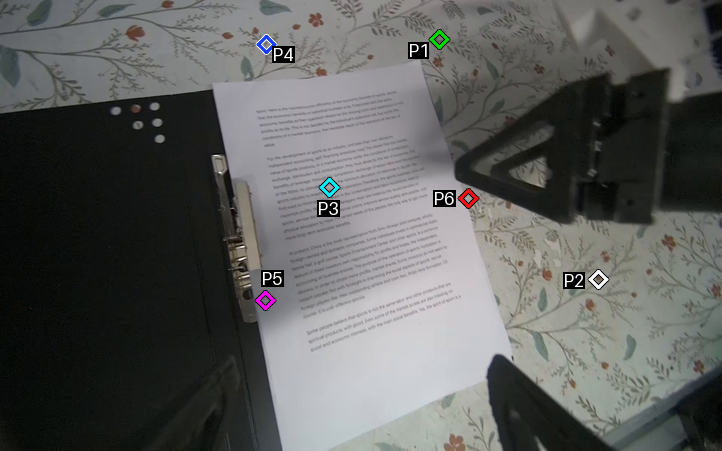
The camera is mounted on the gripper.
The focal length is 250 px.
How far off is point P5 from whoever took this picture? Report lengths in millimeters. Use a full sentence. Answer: The distance between the camera and point P5 comes out to 209 millimetres.
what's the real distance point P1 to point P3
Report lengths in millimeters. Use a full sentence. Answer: The direct distance between point P1 and point P3 works out to 219 millimetres.
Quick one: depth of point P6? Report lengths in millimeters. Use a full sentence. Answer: The camera sees point P6 at a depth of 268 millimetres.
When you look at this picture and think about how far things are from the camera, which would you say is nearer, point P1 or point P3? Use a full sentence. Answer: Out of point P1 and point P3, closest to the camera is point P3.
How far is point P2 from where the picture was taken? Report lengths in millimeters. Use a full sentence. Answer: In camera coordinates, point P2 has a depth of 278 millimetres.
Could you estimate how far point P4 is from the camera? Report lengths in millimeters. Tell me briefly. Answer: The scene depth at point P4 is 259 millimetres.
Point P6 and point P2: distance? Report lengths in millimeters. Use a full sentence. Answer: The actual distance between point P6 and point P2 is close to 169 millimetres.
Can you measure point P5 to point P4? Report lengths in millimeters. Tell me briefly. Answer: From point P5 to point P4 it is 238 millimetres.
